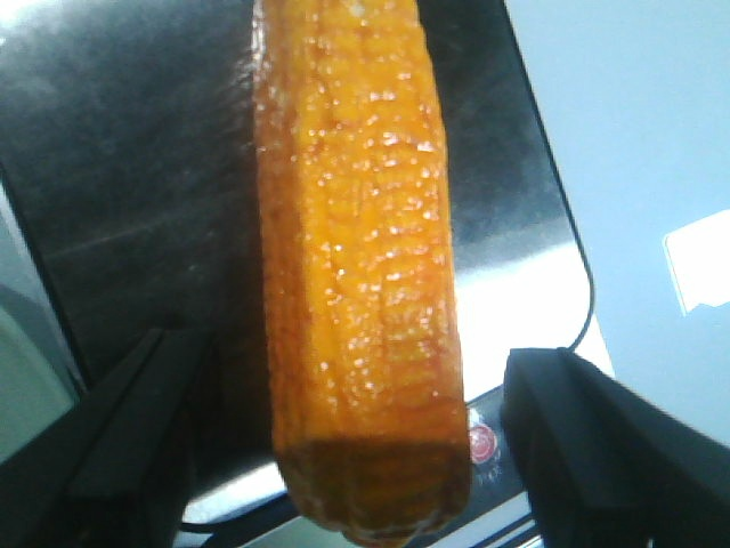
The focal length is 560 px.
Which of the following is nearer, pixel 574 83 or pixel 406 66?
pixel 406 66

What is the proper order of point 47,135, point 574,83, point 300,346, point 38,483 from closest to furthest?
point 38,483 < point 300,346 < point 47,135 < point 574,83

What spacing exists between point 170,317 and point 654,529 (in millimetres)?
104

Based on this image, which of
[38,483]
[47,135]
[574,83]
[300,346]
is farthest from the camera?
[574,83]

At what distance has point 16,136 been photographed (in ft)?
0.404

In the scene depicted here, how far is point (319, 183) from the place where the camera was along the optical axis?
0.343ft

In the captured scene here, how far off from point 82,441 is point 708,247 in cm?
23.5

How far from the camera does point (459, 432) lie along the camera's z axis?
106mm

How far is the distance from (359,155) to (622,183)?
5.90 inches

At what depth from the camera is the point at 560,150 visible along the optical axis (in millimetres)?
209

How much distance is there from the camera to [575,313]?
0.167 m

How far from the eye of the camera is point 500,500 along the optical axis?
0.173 meters

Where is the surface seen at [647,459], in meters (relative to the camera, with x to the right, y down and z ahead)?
(0.037, 0.028, 0.075)

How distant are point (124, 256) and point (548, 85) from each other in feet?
0.521

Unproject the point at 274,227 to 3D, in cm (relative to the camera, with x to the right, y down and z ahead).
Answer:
(-1.8, -0.4, 11.0)

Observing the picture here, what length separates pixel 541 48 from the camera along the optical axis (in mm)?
208

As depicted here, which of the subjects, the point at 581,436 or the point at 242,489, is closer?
the point at 581,436

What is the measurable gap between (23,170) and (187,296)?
4.4cm

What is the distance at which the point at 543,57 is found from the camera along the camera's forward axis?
208mm

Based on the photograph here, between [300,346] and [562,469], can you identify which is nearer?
[562,469]

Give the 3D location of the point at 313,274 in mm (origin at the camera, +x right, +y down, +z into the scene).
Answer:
(-10, 5, 103)

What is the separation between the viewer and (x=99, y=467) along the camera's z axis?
0.240 ft

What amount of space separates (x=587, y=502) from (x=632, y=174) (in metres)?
0.177
